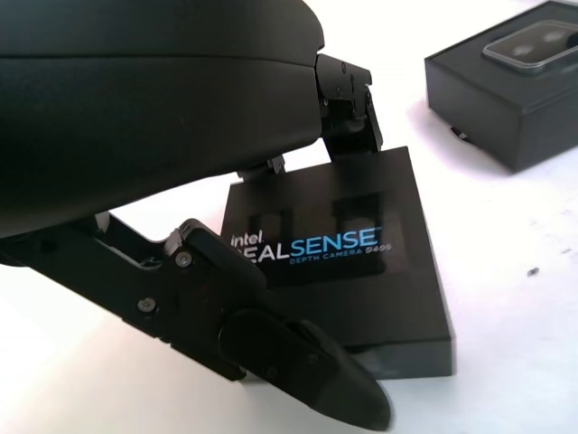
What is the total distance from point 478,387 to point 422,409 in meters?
0.021

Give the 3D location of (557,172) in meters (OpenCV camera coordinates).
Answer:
(0.136, -0.021, 0.177)

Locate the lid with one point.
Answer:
(351, 271)

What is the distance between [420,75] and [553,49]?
10.9cm

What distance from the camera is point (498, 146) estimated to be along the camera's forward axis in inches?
7.21

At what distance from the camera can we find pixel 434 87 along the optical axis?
214mm

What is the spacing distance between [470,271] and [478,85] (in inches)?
3.76

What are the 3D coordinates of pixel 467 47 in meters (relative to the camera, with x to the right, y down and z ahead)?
(0.103, -0.096, 0.202)

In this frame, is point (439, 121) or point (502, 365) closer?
point (502, 365)

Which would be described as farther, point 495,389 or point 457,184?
point 457,184

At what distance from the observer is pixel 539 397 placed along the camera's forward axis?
0.388ft

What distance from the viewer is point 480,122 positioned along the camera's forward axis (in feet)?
0.616

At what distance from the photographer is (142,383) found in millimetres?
166

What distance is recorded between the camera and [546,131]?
166 mm

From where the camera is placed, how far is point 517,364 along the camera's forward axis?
0.415 ft

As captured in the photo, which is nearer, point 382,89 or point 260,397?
point 260,397

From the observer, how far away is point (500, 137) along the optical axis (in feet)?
0.587

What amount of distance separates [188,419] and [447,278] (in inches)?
5.01
